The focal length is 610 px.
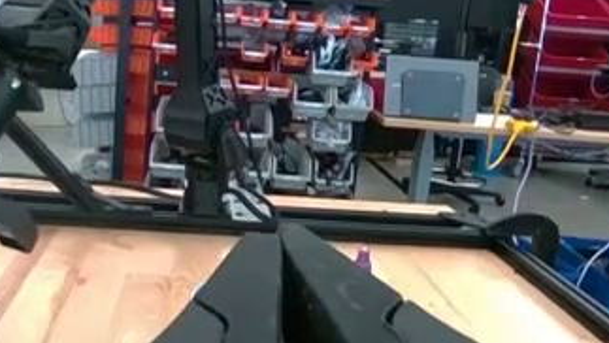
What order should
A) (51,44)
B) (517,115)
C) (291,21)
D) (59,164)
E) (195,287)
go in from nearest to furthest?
1. (51,44)
2. (195,287)
3. (59,164)
4. (291,21)
5. (517,115)

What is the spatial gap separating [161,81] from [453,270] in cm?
182.1

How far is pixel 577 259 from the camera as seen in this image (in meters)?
2.705

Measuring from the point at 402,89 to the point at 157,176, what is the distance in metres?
0.984

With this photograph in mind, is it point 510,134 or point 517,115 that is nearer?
point 510,134

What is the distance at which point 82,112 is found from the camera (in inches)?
103.03

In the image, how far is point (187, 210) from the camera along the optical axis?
0.756m

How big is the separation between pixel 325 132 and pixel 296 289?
2.228m

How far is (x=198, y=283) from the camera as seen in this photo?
2.011 ft

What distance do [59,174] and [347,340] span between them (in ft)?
2.290

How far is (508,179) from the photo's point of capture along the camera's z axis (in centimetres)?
396.8

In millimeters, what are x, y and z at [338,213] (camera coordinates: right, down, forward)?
(42, 56, 834)

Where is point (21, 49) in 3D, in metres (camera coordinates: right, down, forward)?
(-0.226, -0.097, 0.459)

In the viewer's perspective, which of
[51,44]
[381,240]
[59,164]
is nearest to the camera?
[51,44]

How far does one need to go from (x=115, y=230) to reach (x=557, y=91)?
3674 millimetres

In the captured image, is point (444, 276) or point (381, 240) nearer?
point (444, 276)

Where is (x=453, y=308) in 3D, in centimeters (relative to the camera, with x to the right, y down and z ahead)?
(14.3, 13.4, 63.5)

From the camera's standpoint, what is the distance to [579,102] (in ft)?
12.855

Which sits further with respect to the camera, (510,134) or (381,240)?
(510,134)

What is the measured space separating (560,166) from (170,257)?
460.6 centimetres

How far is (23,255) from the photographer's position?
0.616m

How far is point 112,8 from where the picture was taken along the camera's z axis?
2.455 metres

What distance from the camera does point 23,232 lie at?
411 mm
